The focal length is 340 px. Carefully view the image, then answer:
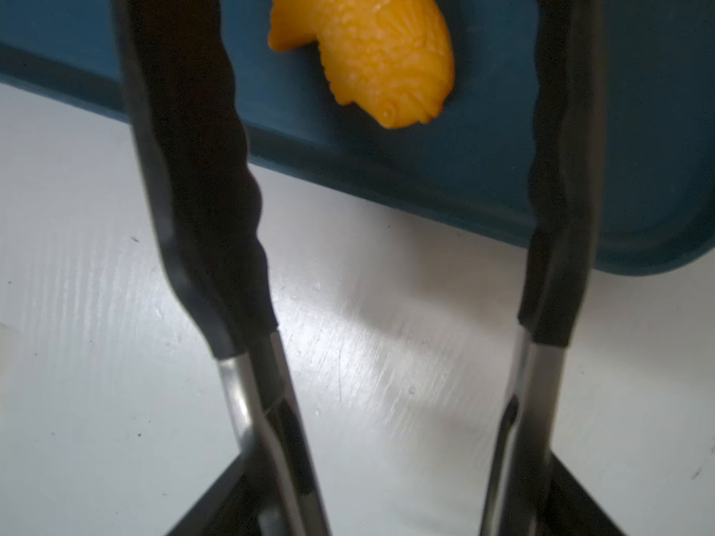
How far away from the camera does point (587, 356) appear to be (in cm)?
13.2

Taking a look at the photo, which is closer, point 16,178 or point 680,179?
point 680,179

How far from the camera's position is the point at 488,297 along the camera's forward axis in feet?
0.42

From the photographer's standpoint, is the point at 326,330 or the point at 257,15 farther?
the point at 326,330

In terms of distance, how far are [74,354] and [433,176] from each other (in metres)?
0.16

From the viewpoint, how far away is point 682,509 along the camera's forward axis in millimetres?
147

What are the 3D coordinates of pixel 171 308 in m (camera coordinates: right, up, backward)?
(-0.072, -0.015, -0.143)

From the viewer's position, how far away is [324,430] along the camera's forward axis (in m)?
0.15

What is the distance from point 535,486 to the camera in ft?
0.20

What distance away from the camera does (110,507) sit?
0.564 feet

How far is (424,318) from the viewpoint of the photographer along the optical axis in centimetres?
13.4

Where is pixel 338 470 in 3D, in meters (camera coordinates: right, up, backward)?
(-0.008, -0.083, -0.156)

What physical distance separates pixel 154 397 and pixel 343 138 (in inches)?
5.02

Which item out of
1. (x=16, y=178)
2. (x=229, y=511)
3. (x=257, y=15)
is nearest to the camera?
(x=229, y=511)

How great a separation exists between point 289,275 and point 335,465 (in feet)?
0.27

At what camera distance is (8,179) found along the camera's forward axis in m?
0.13

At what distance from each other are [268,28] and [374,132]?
0.04m

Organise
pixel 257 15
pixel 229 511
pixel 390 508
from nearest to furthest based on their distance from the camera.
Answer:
pixel 229 511 < pixel 257 15 < pixel 390 508

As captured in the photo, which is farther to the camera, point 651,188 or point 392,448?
point 392,448

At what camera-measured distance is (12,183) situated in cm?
13.4

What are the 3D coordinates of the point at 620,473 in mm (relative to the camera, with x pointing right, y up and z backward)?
(117, -85, -145)

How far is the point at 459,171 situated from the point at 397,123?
0.03 m
